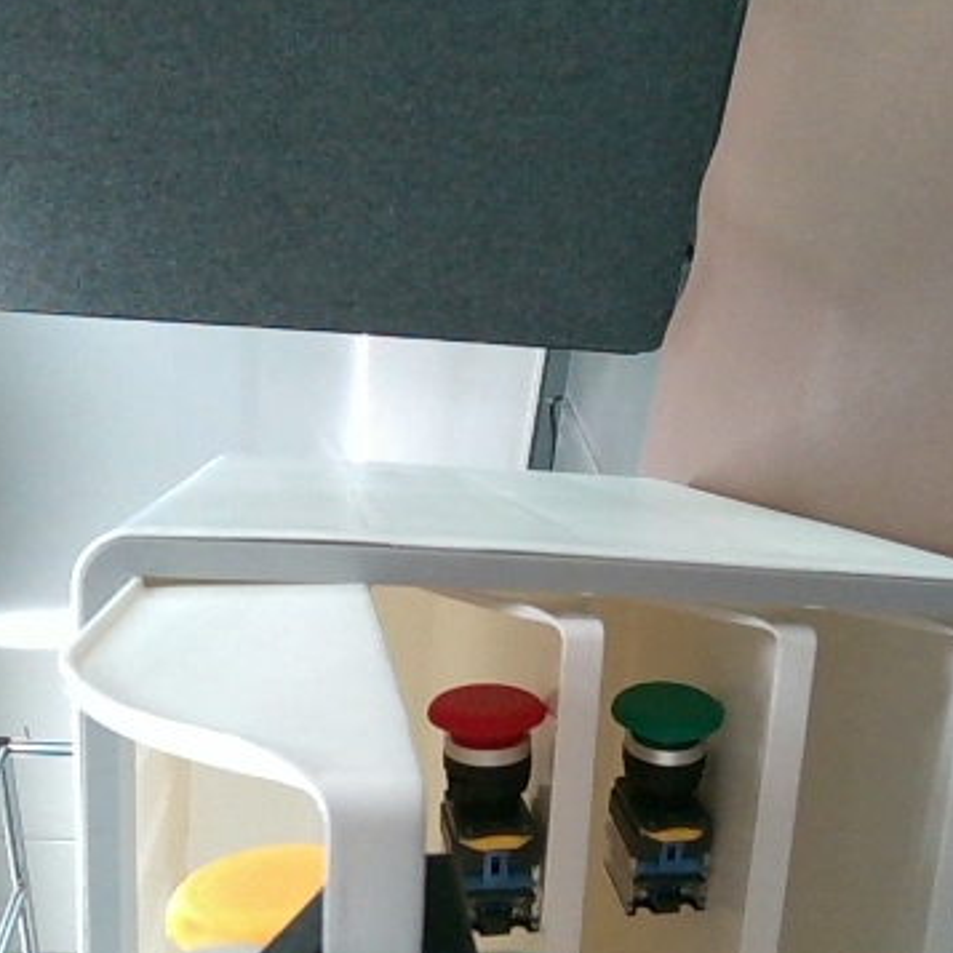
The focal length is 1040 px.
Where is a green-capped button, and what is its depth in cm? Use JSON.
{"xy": [671, 716], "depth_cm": 35.9}
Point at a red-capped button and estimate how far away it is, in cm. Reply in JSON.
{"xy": [487, 716], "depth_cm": 33.7}
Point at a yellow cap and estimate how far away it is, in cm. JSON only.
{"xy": [214, 903], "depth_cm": 22.4}
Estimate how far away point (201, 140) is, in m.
2.437
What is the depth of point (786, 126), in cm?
54.7
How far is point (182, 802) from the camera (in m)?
0.320
